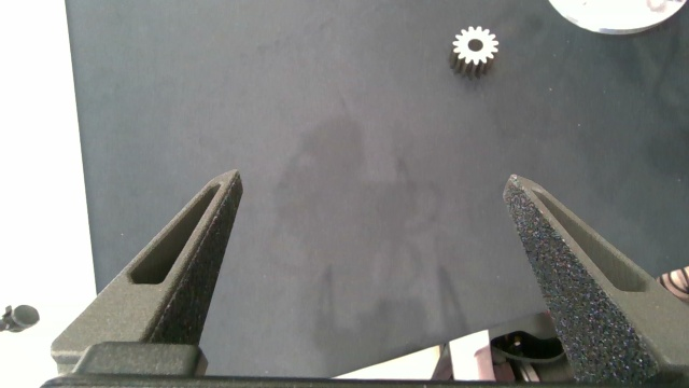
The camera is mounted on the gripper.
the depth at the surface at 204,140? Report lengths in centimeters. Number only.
37.1
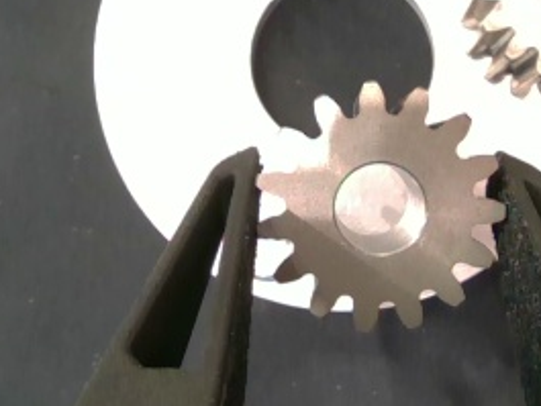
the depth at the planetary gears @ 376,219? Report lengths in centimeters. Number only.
11.3
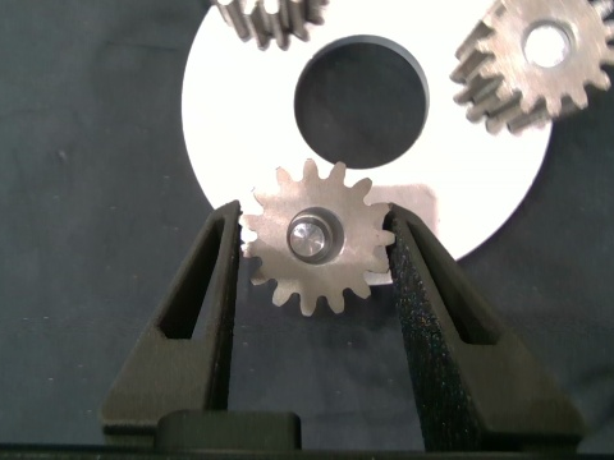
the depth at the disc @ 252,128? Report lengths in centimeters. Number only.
15.8
